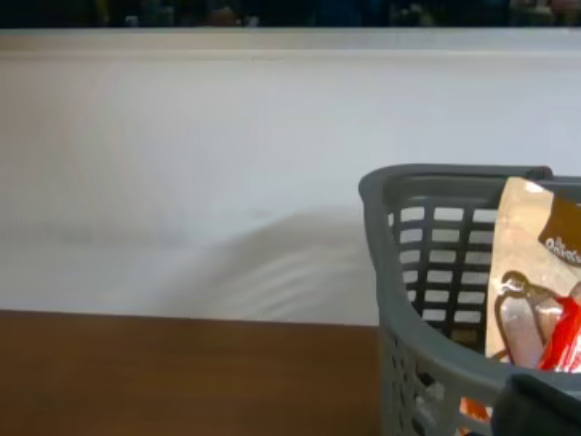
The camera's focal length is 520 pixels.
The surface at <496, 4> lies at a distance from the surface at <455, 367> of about 500 millimeters.
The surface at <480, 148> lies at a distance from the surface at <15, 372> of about 628 millimeters.
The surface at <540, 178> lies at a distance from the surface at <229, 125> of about 334 millimeters.
